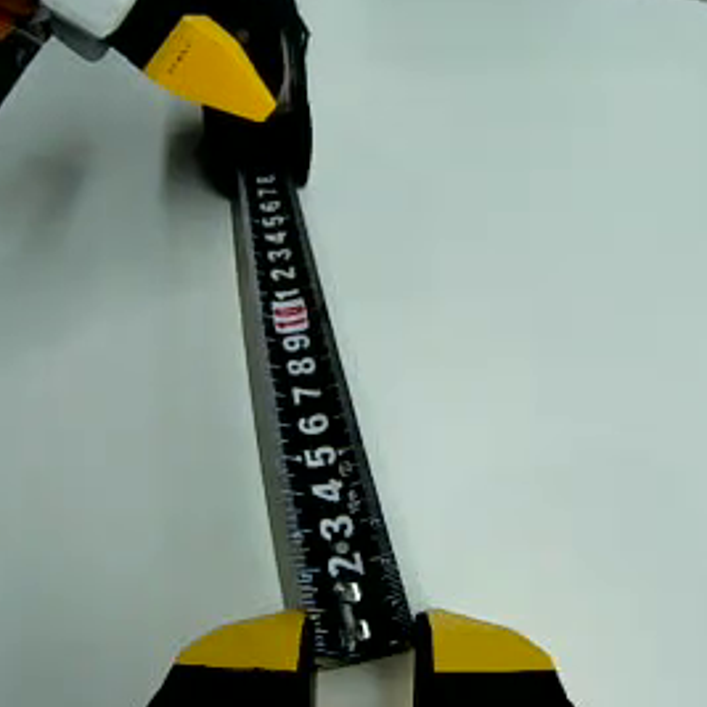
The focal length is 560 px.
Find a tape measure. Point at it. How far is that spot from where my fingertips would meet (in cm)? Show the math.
Where the fingertips would meet: at (385, 591), depth: about 12.5 cm
Tape measure: at (340, 573), depth: about 11.8 cm
Ahead = object depth - fingertip depth = 11.8 - 12.5 = -0.7 cm
Right of the fingertips: about -1.0 cm
Down from the fingertips: about -0.8 cm
Distance = sqrt(ahead^2 + right^2 + down^2) = sqrt((-0.7)^2 + (-1.0)^2 + (-0.8)^2) = 1.5 cm
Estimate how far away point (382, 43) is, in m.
0.35
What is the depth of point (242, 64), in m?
0.19
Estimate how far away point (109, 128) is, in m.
0.28
